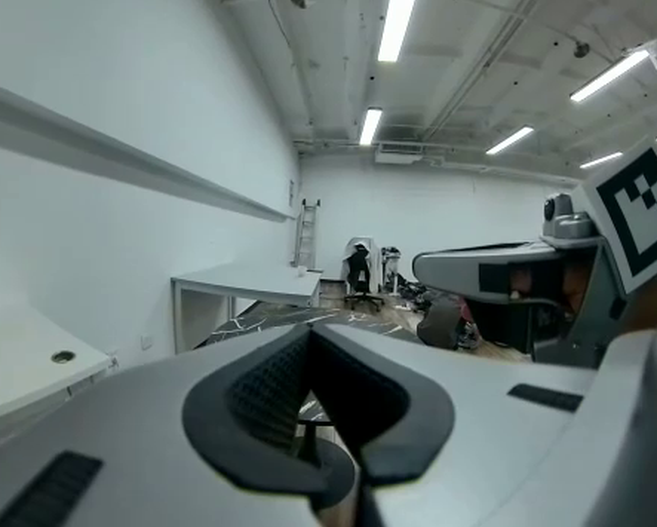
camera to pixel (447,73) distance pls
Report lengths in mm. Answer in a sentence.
The distance from the camera to pixel (447,73) is 2219 mm.

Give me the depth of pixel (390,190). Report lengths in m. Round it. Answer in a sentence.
The depth of pixel (390,190) is 4.73 m.

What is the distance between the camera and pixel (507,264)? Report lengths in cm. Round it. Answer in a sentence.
The z-distance from the camera to pixel (507,264) is 13 cm.

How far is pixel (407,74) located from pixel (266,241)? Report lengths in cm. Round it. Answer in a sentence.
The direct distance between pixel (407,74) and pixel (266,241) works out to 324 cm.

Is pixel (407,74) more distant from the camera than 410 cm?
no

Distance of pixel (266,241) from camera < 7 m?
yes

